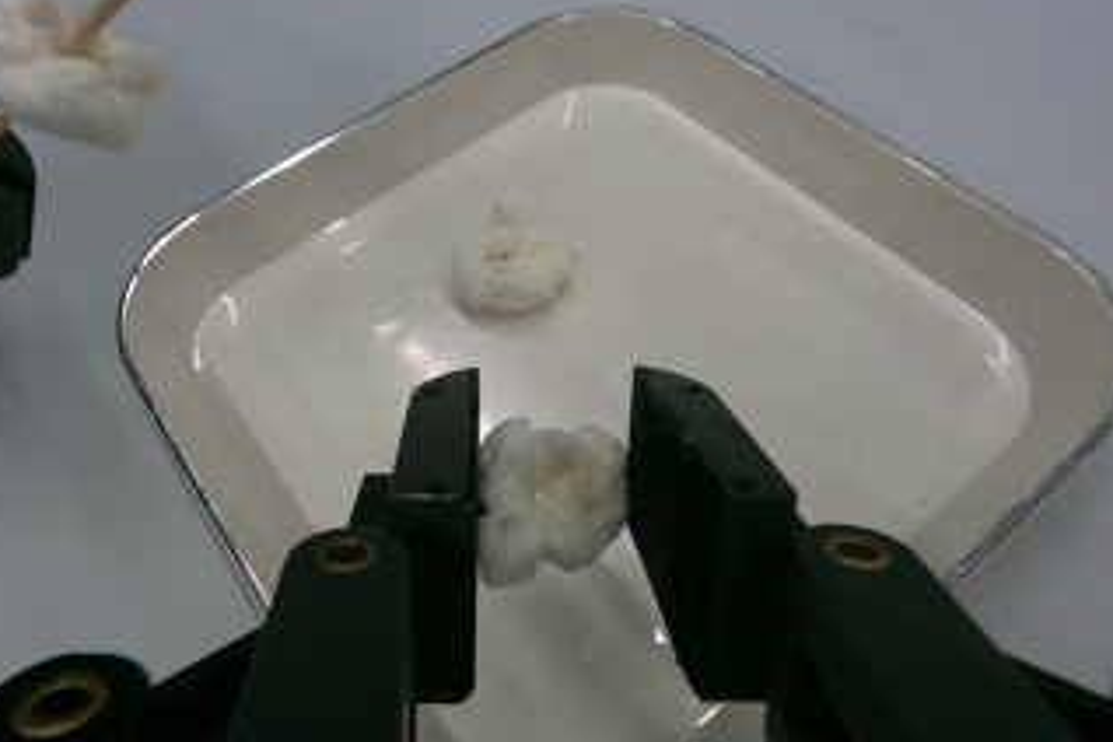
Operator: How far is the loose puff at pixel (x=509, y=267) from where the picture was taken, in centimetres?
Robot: approximately 15.7 centimetres
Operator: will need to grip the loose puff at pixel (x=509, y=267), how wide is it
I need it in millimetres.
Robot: approximately 22 millimetres
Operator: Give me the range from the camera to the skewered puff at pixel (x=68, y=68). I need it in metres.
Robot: approximately 0.111 metres
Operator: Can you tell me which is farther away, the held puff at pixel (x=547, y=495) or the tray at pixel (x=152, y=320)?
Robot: the tray
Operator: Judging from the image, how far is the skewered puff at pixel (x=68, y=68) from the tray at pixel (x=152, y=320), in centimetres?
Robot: approximately 6.1 centimetres
